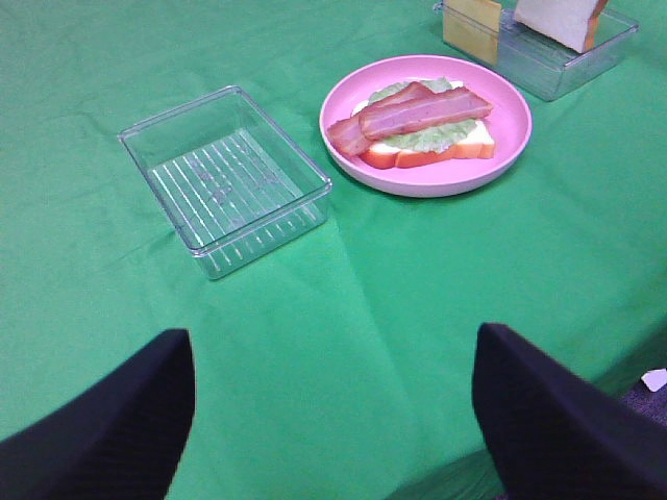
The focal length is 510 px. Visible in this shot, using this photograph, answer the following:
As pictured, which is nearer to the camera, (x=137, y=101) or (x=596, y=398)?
(x=596, y=398)

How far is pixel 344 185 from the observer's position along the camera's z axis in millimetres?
508

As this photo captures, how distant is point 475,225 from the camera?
18.28 inches

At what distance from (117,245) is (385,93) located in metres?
0.31

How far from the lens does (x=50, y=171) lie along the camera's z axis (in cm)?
55.0

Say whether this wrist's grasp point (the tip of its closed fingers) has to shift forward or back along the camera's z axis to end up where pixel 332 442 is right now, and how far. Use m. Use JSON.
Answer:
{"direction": "forward", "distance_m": 0.229}

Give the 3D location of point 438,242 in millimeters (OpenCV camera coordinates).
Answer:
(94, 13, 455)

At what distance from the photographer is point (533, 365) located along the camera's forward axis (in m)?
0.10

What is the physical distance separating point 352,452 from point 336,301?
4.65 inches

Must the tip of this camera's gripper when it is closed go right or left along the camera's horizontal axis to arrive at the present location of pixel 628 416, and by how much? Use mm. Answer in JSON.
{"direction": "right", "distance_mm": 46}

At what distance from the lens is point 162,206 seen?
45.2 centimetres

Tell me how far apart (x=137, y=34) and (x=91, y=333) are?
18.94 inches

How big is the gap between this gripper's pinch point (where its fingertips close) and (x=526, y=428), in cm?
4.5

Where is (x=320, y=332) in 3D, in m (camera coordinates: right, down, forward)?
(-0.009, 0.083, 0.404)

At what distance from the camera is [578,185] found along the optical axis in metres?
0.49

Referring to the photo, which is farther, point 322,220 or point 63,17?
point 63,17

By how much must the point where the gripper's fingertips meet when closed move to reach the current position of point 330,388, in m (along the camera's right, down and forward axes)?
(0.000, 0.085, 0.254)

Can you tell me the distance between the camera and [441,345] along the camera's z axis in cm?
39.1

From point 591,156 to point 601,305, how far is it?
174 mm

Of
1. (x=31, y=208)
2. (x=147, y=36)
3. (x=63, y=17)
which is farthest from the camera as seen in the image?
(x=63, y=17)

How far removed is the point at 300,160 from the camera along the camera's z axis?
1.550 ft

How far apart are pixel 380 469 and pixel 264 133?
33.3 cm

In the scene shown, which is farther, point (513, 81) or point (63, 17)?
point (63, 17)

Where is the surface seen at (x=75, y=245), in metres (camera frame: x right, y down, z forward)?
(-0.237, 0.017, 0.480)

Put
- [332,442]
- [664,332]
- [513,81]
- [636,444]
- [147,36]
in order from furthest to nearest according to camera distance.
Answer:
[147,36] > [513,81] > [664,332] > [332,442] > [636,444]

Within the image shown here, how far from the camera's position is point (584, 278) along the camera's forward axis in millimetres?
422

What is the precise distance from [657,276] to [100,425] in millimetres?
457
